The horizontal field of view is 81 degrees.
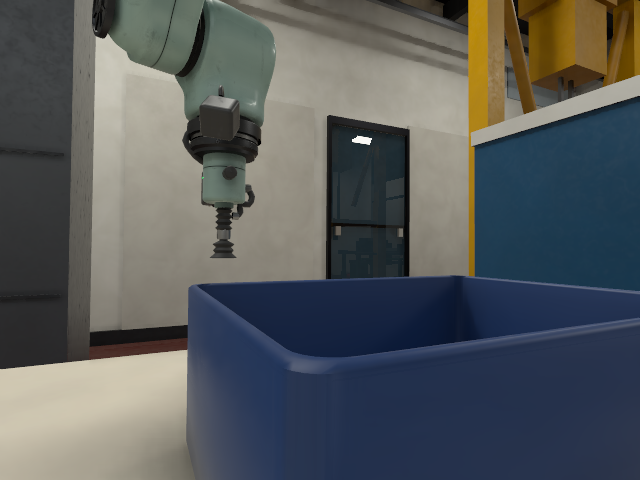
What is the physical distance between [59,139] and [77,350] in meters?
0.861

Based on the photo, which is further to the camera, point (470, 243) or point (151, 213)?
point (151, 213)

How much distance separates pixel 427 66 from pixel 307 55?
1729 mm

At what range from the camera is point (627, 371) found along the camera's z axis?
103mm

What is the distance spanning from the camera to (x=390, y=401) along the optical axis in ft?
0.226

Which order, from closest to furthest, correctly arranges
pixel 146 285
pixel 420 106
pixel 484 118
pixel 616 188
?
pixel 616 188 < pixel 484 118 < pixel 146 285 < pixel 420 106

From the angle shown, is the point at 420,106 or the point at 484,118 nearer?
the point at 484,118

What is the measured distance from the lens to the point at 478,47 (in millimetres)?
2537

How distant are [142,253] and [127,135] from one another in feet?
3.480

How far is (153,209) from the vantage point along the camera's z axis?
11.257 ft

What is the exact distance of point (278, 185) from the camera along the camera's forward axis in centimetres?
395.8

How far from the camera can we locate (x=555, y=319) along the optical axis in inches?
8.58

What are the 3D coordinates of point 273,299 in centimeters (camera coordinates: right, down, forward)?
(-2.7, 3.5, 22.1)

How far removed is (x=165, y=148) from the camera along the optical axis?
11.429 feet

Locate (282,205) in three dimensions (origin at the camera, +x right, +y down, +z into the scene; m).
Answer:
(-0.397, -0.365, 3.974)

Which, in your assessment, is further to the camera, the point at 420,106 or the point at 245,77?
the point at 420,106

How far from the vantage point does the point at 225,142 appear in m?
0.334

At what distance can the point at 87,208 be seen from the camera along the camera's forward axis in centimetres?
180.2

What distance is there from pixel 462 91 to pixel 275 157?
9.729ft

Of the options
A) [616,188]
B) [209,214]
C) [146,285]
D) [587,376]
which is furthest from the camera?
[209,214]

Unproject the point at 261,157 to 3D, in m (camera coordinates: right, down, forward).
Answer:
(-0.605, -0.853, 3.882)

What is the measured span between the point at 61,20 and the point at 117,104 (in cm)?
221.8

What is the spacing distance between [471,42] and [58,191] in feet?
8.616
